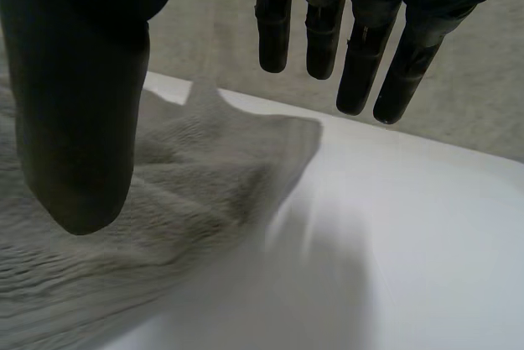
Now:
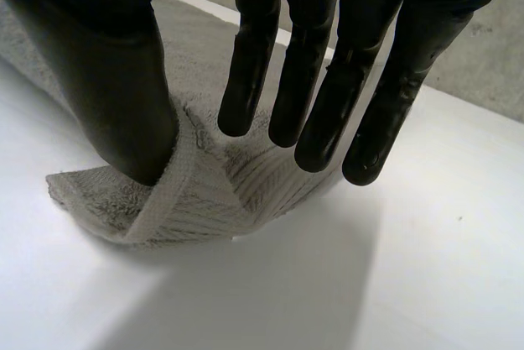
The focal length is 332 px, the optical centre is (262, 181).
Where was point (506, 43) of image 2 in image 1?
[449, 86]
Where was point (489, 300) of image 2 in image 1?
[517, 330]
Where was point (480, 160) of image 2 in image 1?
[459, 193]
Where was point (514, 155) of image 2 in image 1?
[483, 183]
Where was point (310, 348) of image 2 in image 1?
out of view
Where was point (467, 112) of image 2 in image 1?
[432, 149]
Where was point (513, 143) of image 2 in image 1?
[478, 171]
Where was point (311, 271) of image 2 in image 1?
[356, 339]
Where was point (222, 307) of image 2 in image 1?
out of view
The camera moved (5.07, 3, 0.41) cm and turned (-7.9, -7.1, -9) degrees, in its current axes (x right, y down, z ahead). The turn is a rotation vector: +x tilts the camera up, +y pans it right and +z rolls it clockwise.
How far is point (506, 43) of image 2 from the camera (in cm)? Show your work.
Same point in image 1: (449, 86)
Lens distortion: small
With the camera's turn undone = (449, 86) rotated by (7.9, 7.1, 9) degrees = (537, 62)
Shift in x = 537 - 506 = 31 px
Pixels from centre = 537 - 262 = 275 px
Depth = (focal length × move right - pixels from centre × move ahead) / shift = (332 × 5.07 - 275 × 0.41) / 31 = (1683.24 - 112.75) / 31 = 1570.49 / 31 = 50.7 cm
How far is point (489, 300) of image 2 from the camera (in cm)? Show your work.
Same point in image 1: (517, 330)
Lens distortion: small
With the camera's turn undone = (517, 330) rotated by (7.9, 7.1, 9) degrees = (545, 332)
Shift in x = 545 - 489 = 56 px
Pixels from centre = 545 - 262 = 283 px
Depth = (focal length × move right - pixels from centre × move ahead) / shift = (332 × 5.07 - 283 × 0.41) / 56 = (1683.24 - 116.03) / 56 = 1567.21 / 56 = 28.0 cm
